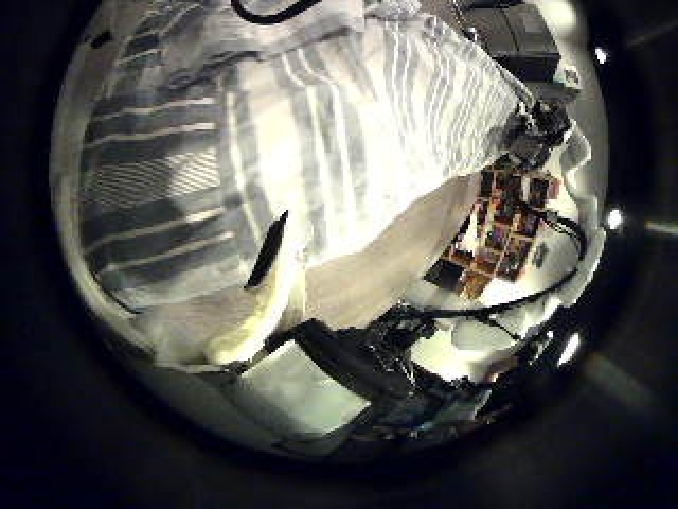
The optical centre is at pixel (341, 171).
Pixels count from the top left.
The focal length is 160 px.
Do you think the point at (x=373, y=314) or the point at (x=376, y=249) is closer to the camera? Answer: The point at (x=376, y=249)
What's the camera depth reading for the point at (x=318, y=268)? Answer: ~146 millimetres
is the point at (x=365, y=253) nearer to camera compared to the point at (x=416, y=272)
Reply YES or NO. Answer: YES
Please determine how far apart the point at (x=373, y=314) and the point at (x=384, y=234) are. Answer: ~189 millimetres
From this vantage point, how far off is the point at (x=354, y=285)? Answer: ~183 millimetres
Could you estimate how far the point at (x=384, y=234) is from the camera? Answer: ~201 millimetres
